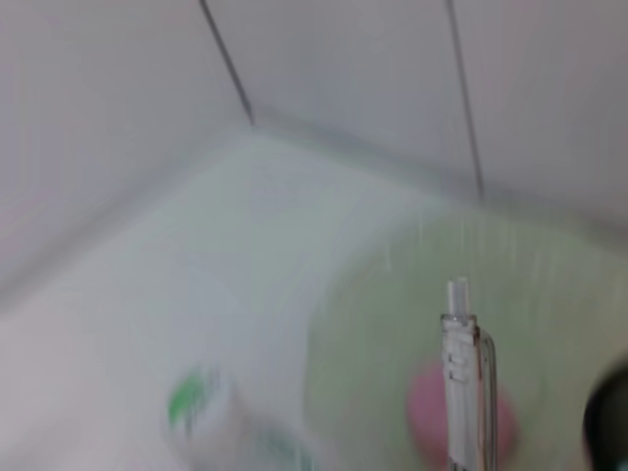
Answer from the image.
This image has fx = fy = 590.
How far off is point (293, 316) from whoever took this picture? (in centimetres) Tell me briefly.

Looking through the camera, point (293, 316) is about 55.3 cm away.

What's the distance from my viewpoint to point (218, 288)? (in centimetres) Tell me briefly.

The depth of point (218, 288) is 62.8 cm.

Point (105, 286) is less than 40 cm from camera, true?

no

